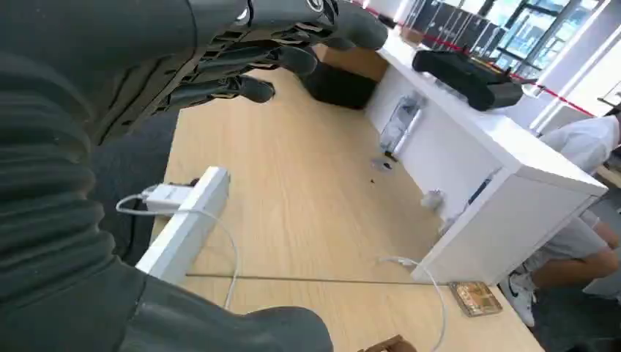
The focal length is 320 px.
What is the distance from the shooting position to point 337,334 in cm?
38.5

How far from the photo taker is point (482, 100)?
20.47 inches

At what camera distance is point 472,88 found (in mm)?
529

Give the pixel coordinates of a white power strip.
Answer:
[182,228]
